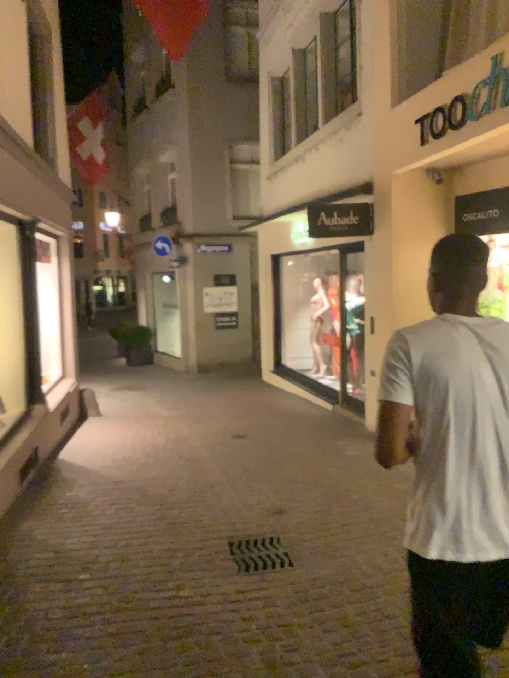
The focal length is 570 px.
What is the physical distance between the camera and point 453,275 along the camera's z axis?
162 cm

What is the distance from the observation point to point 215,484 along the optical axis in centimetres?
489

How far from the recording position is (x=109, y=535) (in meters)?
3.90

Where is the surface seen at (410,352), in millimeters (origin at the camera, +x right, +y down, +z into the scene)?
(423, 56, 1532)

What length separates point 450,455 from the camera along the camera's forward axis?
1503 mm

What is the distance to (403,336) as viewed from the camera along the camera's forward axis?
1.56 m

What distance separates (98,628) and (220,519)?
58.2 inches

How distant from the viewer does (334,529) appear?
12.9 ft

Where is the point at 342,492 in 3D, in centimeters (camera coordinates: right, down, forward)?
(72, 130, 462)

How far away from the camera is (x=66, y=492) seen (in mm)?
4723

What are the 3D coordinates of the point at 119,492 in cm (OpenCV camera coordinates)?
(-111, 133, 472)

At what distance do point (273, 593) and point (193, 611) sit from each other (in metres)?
0.46

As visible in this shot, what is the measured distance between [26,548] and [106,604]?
0.97 m

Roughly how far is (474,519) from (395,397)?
1.23ft

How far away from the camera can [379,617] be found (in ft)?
9.30

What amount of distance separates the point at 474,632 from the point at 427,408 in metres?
0.77

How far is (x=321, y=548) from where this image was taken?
3.65 m
